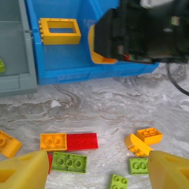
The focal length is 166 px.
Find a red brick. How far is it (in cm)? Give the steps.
Position in the image: (82, 141)
Endpoints: (66, 142), (97, 141)
Size in pixels = √((97 - 66)² + (142 - 141)²) = 31 px
True size ≈ 6.1 cm
Depth = focal length · true size / size in pixels = 166 · 6.1 / 31 = 32.7 cm
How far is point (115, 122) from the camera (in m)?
0.388
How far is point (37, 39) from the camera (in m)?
0.295
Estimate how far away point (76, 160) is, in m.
0.305
